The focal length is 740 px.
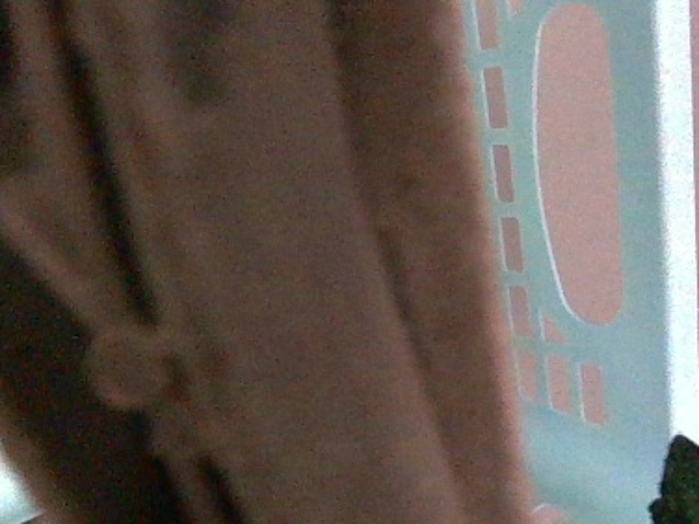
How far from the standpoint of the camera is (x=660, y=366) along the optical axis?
0.770 ft

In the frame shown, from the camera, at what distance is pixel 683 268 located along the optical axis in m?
0.227

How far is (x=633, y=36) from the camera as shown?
0.208 metres

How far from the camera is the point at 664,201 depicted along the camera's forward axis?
8.51 inches

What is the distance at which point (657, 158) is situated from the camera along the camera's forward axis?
8.39 inches

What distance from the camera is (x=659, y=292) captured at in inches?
8.97

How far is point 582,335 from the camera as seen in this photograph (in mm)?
260

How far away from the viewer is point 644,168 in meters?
0.218

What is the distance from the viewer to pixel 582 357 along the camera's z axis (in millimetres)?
263
